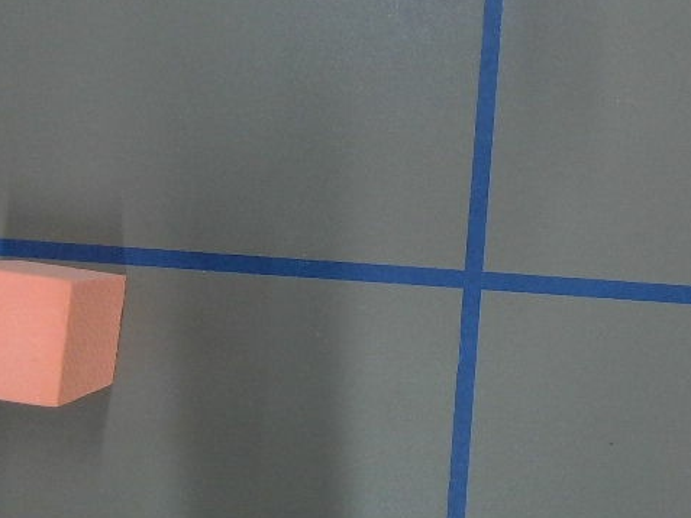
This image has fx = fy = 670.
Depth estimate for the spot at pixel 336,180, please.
371 mm
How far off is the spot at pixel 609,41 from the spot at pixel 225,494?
328 mm
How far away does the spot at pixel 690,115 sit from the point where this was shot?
354 mm
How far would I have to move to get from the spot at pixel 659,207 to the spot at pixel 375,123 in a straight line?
163 mm
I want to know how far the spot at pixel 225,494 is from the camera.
378 mm
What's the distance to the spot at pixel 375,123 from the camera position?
368 mm
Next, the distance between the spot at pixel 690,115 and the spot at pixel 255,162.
241 mm
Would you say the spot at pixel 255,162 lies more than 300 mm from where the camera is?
Yes
